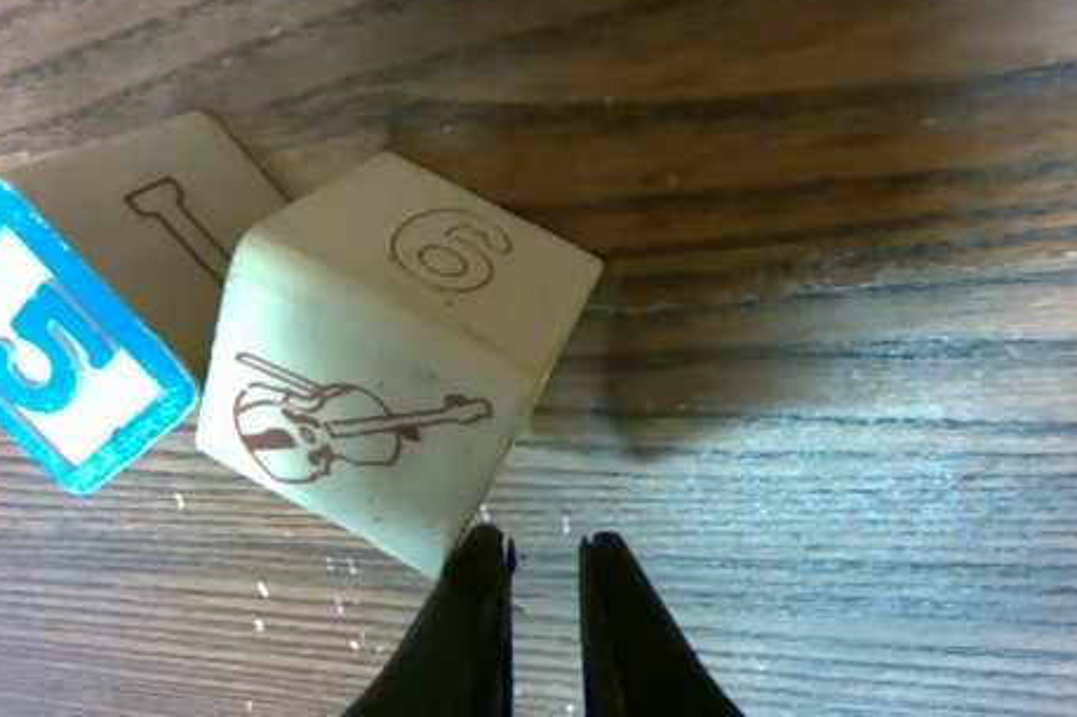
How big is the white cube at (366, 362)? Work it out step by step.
Real size ≈ 4.0 cm
Edge pixels: (294, 501), (458, 189)
Apparent size = sqrt((458 - 294)^2 + (501 - 189)^2) = 352 px
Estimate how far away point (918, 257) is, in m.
0.085
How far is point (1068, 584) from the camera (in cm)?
9.9
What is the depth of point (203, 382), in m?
0.079
